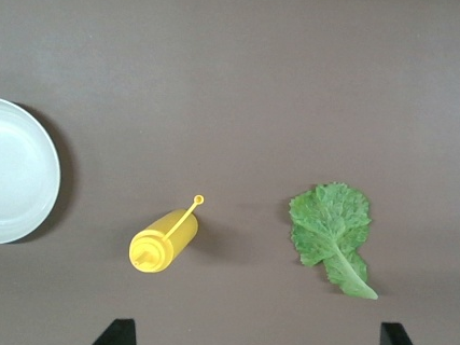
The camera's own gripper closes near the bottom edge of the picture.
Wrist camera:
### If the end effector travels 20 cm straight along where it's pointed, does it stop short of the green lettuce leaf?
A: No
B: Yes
B

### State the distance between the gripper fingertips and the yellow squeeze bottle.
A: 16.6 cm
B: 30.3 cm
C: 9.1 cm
B

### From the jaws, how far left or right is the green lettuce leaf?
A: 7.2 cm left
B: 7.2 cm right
B

